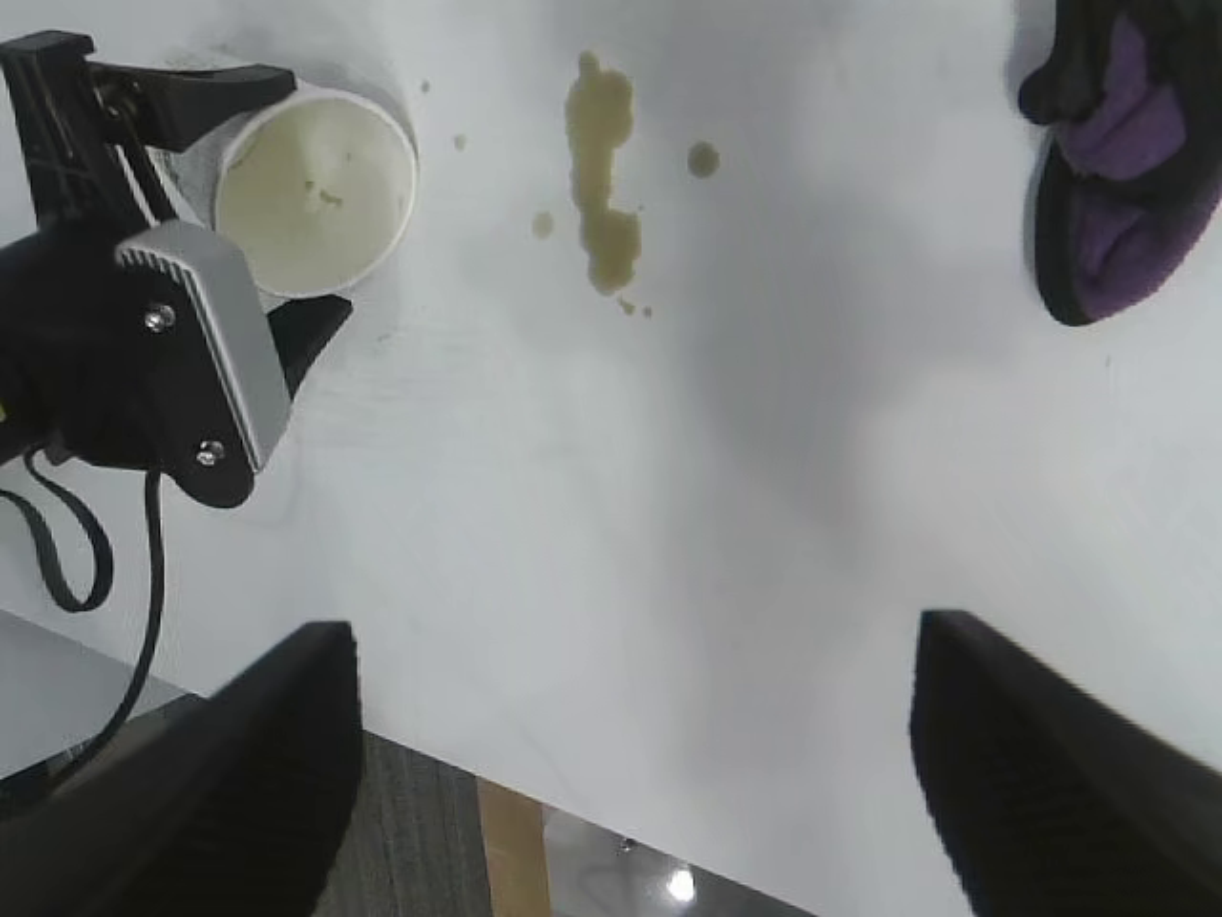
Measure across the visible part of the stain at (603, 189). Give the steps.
Actual span ≈ 8.5 cm
Edge pixels: (596, 55), (610, 296)
Span in the image = sqrt((610 - 596)^2 + (296 - 55)^2) = 241 px
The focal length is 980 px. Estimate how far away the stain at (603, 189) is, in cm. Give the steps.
Distance = focal length * actual span / span in the image = 980 * 8.5 / 241 = 34.6 cm
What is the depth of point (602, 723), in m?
0.41
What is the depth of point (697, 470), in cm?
36.3
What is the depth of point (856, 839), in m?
0.35
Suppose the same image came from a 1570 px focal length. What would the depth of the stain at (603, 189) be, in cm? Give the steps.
Distance = focal length * actual span / span in the image = 1570 * 8.5 / 241 = 55.4 cm
